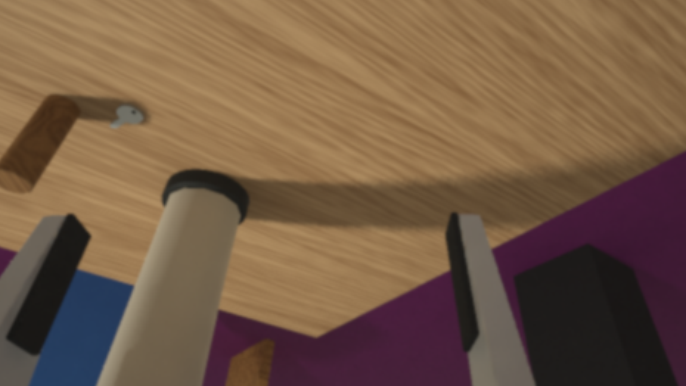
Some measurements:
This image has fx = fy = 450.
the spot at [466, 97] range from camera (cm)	37.2
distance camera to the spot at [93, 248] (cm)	61.9
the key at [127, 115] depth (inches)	16.2
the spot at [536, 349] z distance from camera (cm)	195.4
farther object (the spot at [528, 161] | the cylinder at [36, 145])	spot at [528, 161]
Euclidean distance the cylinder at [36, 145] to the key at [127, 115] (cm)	7.3
